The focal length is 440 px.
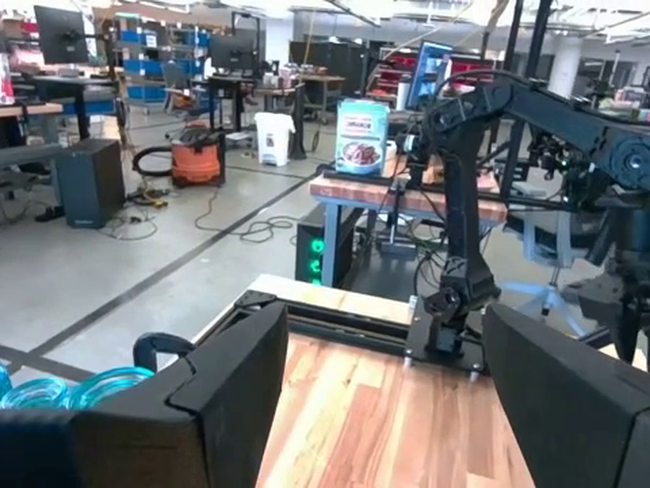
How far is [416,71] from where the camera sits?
303.7cm

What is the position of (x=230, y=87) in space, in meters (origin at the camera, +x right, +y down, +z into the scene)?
(-1.138, -1.907, 5.439)

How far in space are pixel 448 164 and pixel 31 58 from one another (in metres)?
4.30

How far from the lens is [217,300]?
259.5cm

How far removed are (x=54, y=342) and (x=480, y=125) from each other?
223.2cm

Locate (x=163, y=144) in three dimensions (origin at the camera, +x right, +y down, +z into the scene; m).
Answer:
(-1.789, -1.105, 4.993)

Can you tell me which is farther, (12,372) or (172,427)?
(12,372)

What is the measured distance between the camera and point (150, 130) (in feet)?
17.38

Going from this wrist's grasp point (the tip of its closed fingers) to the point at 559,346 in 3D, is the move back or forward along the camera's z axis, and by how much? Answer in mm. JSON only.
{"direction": "back", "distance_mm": 30}

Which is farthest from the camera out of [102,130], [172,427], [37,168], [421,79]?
[102,130]

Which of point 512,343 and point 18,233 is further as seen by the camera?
point 18,233

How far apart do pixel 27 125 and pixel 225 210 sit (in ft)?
5.21

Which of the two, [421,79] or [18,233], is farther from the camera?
[18,233]

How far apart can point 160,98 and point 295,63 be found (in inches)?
69.59

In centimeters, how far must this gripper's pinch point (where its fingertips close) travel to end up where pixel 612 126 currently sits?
48.6

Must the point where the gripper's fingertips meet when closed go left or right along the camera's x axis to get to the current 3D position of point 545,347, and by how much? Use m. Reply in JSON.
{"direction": "right", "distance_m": 0.024}

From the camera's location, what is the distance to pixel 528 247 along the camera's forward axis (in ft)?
7.51

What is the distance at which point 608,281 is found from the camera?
1.562 ft

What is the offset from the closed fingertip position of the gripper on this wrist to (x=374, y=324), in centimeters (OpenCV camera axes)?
(7.4, 12.6, 68.2)

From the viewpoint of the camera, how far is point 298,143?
598.1 centimetres

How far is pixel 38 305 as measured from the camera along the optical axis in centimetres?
242.2

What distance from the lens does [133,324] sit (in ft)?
7.58

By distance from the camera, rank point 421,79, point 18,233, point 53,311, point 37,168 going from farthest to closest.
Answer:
point 37,168 > point 18,233 > point 421,79 > point 53,311

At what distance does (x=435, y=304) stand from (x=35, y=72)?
13.753 ft

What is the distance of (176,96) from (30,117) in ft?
7.78

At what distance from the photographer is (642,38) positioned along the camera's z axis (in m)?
4.46

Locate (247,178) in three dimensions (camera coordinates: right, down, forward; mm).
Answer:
(-900, -766, 5208)
